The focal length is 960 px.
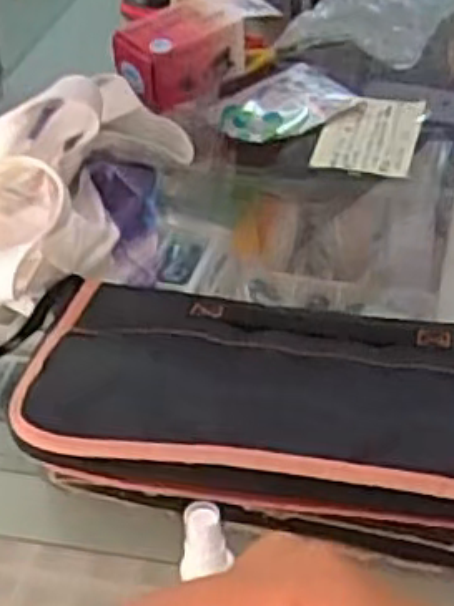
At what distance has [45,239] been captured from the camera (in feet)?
2.206

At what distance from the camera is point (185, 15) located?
0.934m

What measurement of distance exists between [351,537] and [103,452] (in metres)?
0.145

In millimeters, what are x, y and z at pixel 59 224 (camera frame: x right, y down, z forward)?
(-112, -51, 679)

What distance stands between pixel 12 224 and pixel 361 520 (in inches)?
13.84

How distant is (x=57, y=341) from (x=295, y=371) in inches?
5.72

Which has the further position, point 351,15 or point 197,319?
point 351,15

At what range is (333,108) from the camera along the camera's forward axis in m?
0.917

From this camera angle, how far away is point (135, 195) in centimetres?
75.0

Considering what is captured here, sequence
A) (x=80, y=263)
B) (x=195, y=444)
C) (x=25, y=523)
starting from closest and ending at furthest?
1. (x=195, y=444)
2. (x=25, y=523)
3. (x=80, y=263)

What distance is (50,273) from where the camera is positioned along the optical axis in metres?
0.674

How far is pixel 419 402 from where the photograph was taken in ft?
1.809

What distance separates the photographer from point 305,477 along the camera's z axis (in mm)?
498

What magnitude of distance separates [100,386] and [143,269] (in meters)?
0.200

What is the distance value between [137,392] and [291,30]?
56.4 centimetres

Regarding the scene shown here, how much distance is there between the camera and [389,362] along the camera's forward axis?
1.882 ft

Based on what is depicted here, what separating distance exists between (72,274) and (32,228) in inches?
2.11

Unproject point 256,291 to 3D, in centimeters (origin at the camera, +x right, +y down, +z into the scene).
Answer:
(2.8, -1.0, 89.1)

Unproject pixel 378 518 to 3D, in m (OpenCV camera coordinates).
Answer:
(0.081, 0.115, 0.501)

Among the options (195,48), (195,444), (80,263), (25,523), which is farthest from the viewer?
(195,48)

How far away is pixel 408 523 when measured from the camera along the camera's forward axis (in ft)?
1.642

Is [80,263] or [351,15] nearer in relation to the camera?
[80,263]

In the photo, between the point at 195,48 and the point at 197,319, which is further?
the point at 195,48
